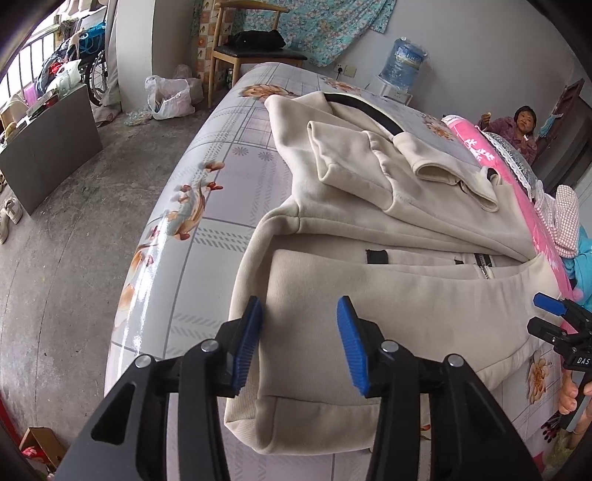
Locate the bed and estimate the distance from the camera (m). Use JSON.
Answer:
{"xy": [222, 167], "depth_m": 0.181}

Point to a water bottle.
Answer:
(407,63)

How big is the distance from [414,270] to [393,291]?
0.034 m

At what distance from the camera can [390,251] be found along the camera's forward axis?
16.4 cm

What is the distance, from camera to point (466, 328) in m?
0.140

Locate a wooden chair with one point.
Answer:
[255, 48]

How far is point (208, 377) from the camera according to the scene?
61 millimetres

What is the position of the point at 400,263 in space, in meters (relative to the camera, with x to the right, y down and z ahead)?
(0.080, 0.011, 0.161)

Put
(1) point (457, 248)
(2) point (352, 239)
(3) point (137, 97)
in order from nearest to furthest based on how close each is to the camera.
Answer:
1. (2) point (352, 239)
2. (1) point (457, 248)
3. (3) point (137, 97)

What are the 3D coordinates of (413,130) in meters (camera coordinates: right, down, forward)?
(0.240, -0.242, 0.374)

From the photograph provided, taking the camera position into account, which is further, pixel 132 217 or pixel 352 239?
pixel 132 217

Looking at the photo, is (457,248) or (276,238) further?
(457,248)

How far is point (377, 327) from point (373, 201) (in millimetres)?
115

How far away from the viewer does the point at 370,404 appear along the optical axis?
3.74 inches

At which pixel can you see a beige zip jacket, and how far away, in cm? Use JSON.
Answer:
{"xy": [370, 289], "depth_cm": 13.7}

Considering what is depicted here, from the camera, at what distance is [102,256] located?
551mm

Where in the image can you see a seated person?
(518, 130)

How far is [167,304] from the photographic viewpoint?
4.54 inches

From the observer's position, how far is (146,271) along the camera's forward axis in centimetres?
12.5

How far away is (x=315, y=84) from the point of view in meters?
0.384

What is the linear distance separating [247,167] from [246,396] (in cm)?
17.2

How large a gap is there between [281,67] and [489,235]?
0.538m
